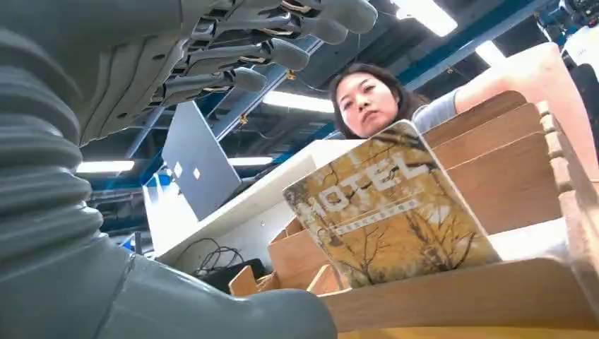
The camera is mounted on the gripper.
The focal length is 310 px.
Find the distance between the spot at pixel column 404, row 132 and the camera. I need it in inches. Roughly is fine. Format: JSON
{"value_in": 3}
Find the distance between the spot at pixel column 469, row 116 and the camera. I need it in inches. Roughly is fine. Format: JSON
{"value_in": 8}
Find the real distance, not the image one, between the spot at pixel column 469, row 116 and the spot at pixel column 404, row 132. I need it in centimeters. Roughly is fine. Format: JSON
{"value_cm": 15}
